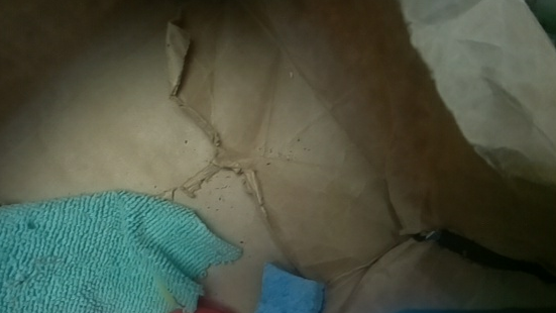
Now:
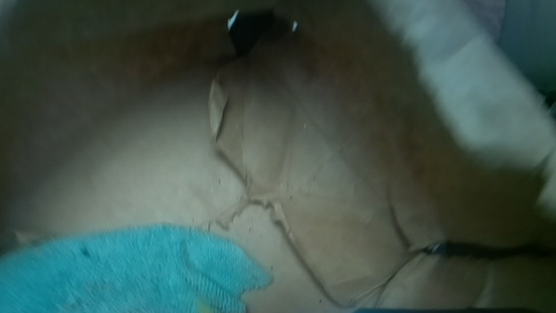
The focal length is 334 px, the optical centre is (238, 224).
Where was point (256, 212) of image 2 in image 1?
[228, 179]
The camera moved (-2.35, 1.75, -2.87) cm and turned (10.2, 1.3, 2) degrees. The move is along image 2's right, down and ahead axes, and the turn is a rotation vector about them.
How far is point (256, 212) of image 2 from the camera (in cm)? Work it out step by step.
In image 1: (228, 179)
Lens distortion: small
Corrected for the turn = (228, 179) rotated by (-10.2, -1.3, -2) degrees = (220, 239)
Disparity in x = 220 - 256 = -36 px
Pixels from centre = 220 - 238 = -18 px
Depth = (focal length * move right - pixels from centre * move ahead) / disparity = (334 * (-2.35) - (-18) * (-2.87)) / (-36) = (-784.9 - 51.66) / (-36) = -836.56 / (-36) = 23.2 cm
